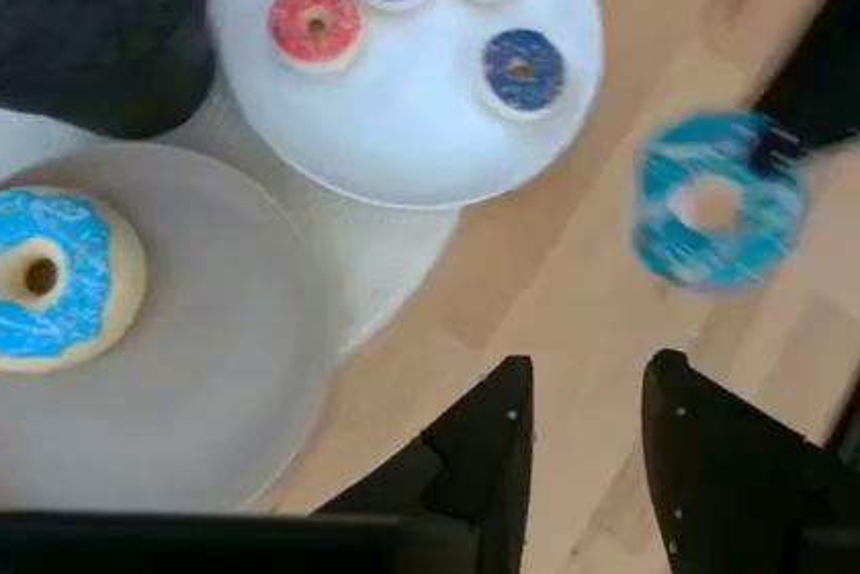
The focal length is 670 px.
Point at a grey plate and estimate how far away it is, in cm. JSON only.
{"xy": [158, 429], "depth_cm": 31.2}
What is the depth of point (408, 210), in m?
0.349
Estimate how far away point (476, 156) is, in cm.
35.6
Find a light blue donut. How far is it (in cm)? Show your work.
Pixel: (17, 216)
Edge pixels: (20, 189), (20, 357)
Size in the image = 357 - 189 = 168 px
True size ≈ 7.4 cm
Distance from the camera = focal length × true size / size in the image = 670 × 7.4 / 168 = 29.5 cm
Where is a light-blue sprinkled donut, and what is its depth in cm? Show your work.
Pixel: (35, 283)
Edge pixels: (35, 187), (35, 370)
Size in the image = 370 - 187 = 183 px
True size ≈ 8.0 cm
Distance from the camera = focal length × true size / size in the image = 670 × 8.0 / 183 = 29.3 cm
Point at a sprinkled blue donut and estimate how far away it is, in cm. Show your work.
Pixel: (713, 261)
Edge pixels: (721, 113), (721, 290)
Size in the image = 290 - 113 = 177 px
True size ≈ 4.5 cm
Distance from the camera = focal length × true size / size in the image = 670 × 4.5 / 177 = 17.0 cm
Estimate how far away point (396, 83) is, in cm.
35.7
